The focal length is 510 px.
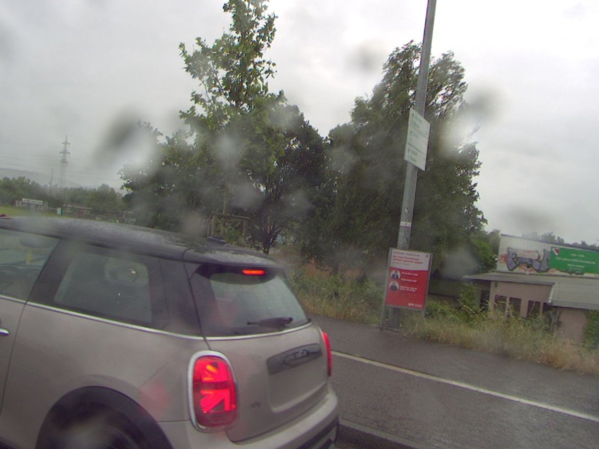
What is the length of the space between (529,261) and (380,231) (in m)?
26.6

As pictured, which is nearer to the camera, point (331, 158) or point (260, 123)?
point (260, 123)

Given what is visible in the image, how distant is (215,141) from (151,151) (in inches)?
1348

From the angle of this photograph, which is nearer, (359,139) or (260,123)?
(260,123)

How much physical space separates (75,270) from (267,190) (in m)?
38.0

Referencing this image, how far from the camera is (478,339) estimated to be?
7752 millimetres

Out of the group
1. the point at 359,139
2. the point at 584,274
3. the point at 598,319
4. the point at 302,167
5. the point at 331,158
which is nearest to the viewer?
the point at 598,319

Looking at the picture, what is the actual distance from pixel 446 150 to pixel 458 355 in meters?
30.2

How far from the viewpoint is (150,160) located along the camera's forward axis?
43245 millimetres

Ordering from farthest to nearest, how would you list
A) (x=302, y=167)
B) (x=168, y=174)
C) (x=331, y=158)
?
(x=302, y=167)
(x=168, y=174)
(x=331, y=158)

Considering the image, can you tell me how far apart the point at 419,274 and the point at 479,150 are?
28022mm

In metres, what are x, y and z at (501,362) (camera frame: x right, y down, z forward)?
(2.71, 1.80, 7.15)

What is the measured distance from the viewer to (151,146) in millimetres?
41853

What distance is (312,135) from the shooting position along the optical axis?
40.3 metres

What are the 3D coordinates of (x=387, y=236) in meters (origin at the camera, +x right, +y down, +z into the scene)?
(5.79, 0.78, 34.88)

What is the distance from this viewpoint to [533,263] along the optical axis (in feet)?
172

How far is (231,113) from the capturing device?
1009 centimetres

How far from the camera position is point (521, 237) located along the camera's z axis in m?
63.9

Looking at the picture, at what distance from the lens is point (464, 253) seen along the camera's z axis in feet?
168

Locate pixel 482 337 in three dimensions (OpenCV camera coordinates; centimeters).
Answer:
(269, 161, 780)

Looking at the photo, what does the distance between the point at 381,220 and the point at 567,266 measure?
27.2m

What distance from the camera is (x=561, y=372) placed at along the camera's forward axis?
22.8ft

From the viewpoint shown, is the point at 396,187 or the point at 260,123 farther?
the point at 396,187
